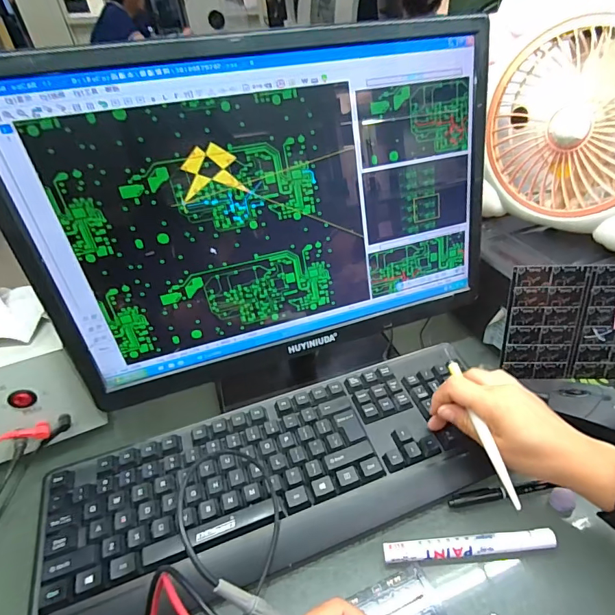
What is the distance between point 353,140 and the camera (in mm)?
396

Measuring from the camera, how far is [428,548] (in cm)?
32.6

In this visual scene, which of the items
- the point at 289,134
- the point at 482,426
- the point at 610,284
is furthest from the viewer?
the point at 610,284

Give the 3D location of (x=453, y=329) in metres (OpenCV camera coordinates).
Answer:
(0.224, 0.033, 0.605)

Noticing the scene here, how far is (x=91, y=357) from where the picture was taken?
41.6 centimetres

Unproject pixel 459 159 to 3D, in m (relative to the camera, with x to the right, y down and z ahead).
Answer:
(0.164, -0.155, 0.431)

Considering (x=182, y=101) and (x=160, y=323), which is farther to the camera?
(x=160, y=323)

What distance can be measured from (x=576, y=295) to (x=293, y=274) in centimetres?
31.3

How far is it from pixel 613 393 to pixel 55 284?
0.55 m

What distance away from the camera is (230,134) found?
37.2 centimetres

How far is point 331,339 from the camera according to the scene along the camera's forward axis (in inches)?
18.50

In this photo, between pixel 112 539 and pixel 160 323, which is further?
pixel 160 323

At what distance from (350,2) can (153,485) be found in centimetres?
247.1

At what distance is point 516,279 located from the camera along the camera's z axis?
43.5 cm

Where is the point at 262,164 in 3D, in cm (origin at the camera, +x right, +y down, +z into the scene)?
(-3.6, -12.7, 38.7)

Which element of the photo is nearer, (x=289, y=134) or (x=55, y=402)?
(x=289, y=134)

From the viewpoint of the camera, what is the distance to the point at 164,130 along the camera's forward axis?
0.36 metres

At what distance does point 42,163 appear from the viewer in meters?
0.35

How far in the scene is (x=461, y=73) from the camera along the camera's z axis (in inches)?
15.58

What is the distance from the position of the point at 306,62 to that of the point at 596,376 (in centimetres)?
46.4

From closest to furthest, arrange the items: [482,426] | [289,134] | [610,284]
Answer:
[482,426], [289,134], [610,284]

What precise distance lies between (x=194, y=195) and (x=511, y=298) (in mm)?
342

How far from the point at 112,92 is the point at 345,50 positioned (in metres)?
0.19
